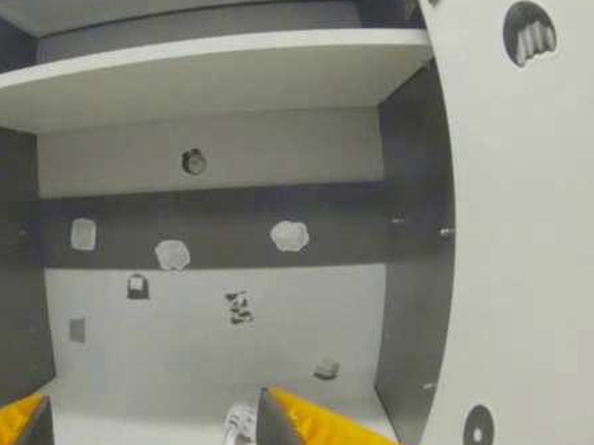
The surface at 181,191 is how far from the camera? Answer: 0.549 m
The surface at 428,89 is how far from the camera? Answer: 0.359 m
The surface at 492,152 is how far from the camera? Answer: 0.234 m
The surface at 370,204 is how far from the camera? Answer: 0.566 m
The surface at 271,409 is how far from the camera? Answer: 0.137 m
